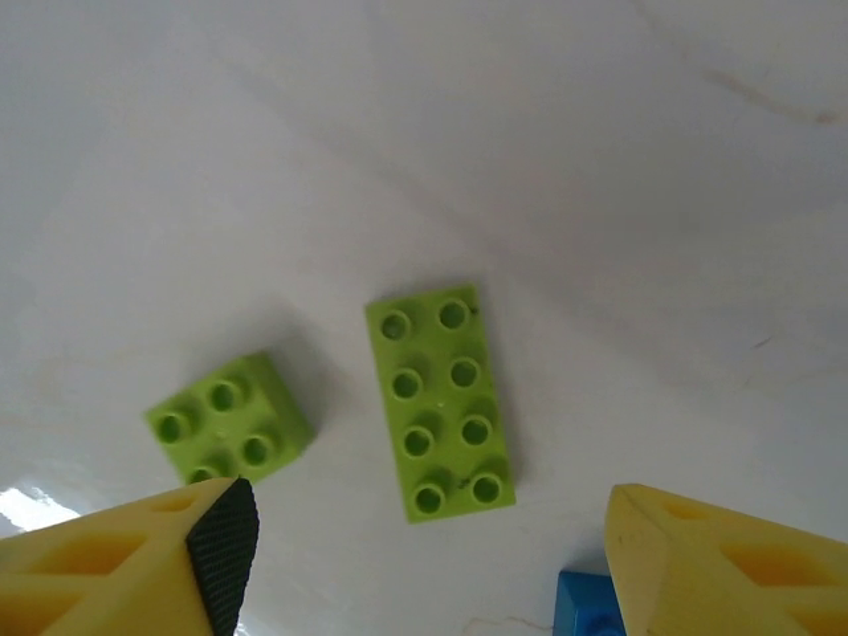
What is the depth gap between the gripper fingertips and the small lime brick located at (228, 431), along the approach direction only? About 3.9cm.
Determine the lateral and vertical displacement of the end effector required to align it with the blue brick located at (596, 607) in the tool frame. Right: 4.6cm, then down: 5.9cm.
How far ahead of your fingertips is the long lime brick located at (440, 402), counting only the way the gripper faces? About 4.9cm.
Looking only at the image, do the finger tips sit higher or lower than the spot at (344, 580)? Higher.
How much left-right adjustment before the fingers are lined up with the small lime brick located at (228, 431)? Left: 5.3cm.
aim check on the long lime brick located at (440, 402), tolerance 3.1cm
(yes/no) Yes.
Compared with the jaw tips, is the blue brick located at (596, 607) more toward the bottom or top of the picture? Bottom.
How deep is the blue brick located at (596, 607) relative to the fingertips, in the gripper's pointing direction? About 2.0cm.
